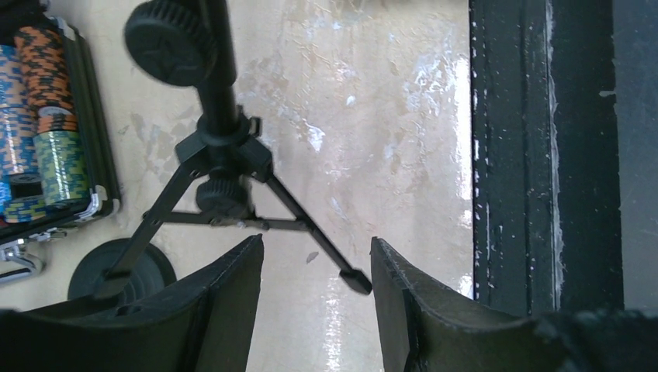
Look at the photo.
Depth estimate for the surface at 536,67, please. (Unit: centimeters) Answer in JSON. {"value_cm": 29}
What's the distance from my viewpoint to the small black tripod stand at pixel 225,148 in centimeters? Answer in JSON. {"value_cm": 13}
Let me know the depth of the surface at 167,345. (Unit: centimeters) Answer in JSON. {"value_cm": 6}
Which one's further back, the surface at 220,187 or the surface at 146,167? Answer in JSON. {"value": "surface at 146,167"}
